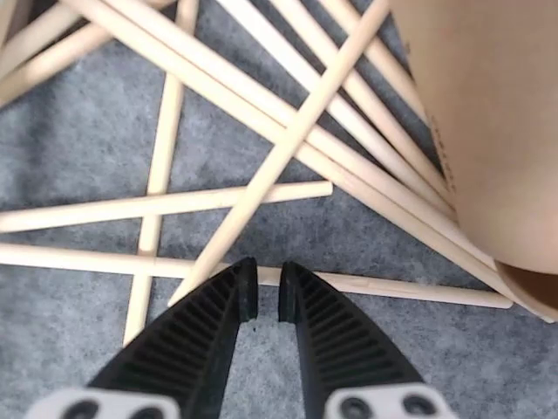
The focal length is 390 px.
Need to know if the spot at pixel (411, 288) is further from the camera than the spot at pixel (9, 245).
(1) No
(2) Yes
2
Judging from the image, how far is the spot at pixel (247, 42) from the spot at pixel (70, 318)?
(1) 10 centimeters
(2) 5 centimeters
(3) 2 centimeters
1
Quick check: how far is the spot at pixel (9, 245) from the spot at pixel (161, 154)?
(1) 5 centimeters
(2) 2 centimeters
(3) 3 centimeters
1
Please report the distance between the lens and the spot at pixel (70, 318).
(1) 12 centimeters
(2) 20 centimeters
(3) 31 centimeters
1
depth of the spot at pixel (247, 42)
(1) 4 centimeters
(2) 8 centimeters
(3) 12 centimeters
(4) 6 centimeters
3
